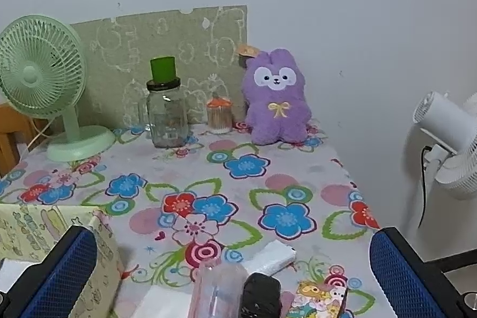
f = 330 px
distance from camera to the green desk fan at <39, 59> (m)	0.54
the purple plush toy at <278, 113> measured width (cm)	13
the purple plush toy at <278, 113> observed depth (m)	0.67
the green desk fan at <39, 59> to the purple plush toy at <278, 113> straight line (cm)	49
